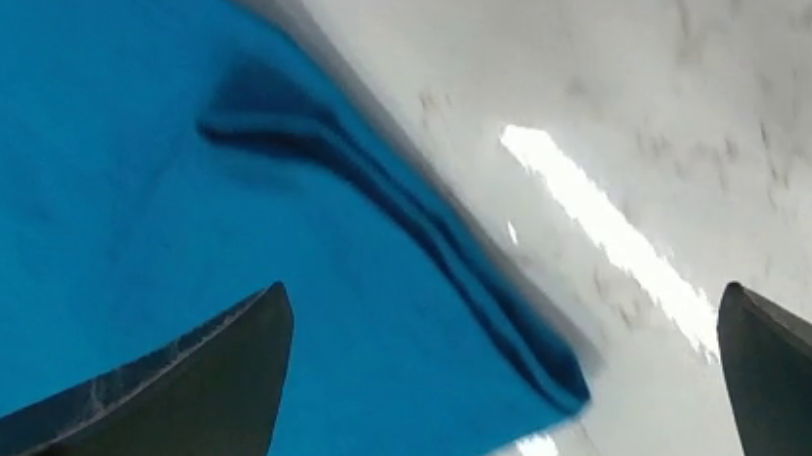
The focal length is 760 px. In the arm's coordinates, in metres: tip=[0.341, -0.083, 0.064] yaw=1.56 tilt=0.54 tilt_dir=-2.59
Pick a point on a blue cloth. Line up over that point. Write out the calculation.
Blue cloth: at (123, 156)
Where the gripper would land: (568, 202)
Error right in the picture ≈ -0.135 m
Error up in the picture ≈ 0.002 m
Picture right, in the arm's axes = (cos(yaw), sin(yaw)) = (cos(1.56), sin(1.56)) = (0.011, 1.000)
Picture up, in the arm's axes = (-sin(yaw), cos(yaw)) = (-1.000, 0.011)
Move = error right × picture right + error up × picture up = -0.135 × (0.011, 1.000) + 0.002 × (-1.000, 0.011) = (-0.003, -0.135) m
Target = tip + move = (0.341, -0.083) + (-0.003, -0.135) = (0.338, -0.218) m
Distance to move = √((-0.003)² + (-0.135)²) = 0.135 m
Already lined up (within 0.02 m)? 0.135 ≥ 0.02, so no
